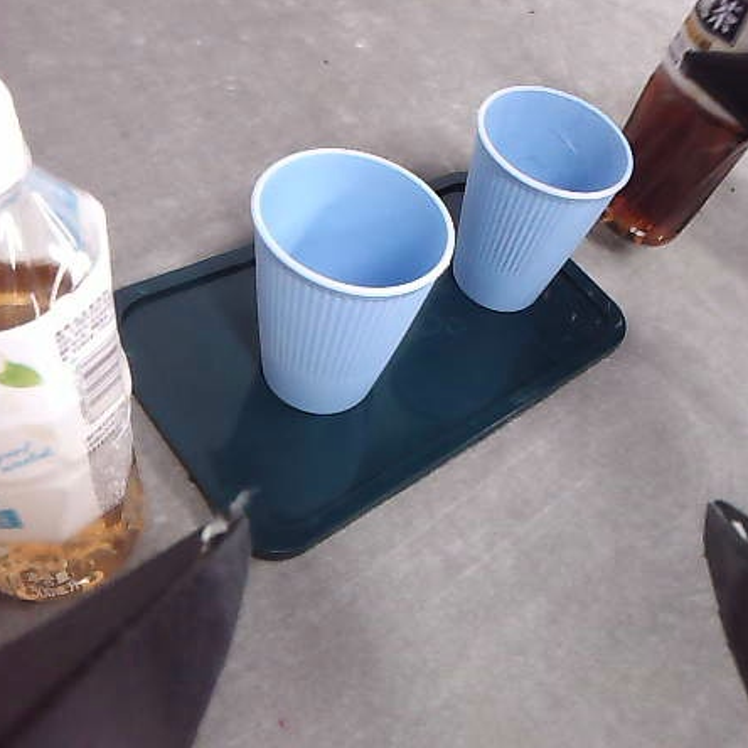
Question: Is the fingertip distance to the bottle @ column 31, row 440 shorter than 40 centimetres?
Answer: Yes.

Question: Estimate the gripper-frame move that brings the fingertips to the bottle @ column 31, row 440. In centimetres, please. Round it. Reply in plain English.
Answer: Using the gripper's own axes, the move from the fingertips to the bottle @ column 31, row 440 is 12 centimetres to the left, 3 centimetres down and 8 centimetres forward.

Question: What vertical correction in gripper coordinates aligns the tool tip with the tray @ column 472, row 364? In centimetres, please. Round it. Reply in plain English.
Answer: For the arm to point straight at the tray @ column 472, row 364, its up/down shift in the tool frame is 9 centimetres down.

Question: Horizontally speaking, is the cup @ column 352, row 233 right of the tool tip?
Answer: No.

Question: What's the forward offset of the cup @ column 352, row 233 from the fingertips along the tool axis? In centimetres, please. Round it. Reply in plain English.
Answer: The cup @ column 352, row 233 lies ahead of the gripper tips, along the gripper axis, by 25 centimetres.

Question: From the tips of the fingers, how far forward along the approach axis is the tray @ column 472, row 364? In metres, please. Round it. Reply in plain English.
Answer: Counting only the direction the gripper points, the tray @ column 472, row 364 is ahead of the jaw tips by 0.29 metres.

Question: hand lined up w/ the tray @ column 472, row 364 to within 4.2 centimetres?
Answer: No.

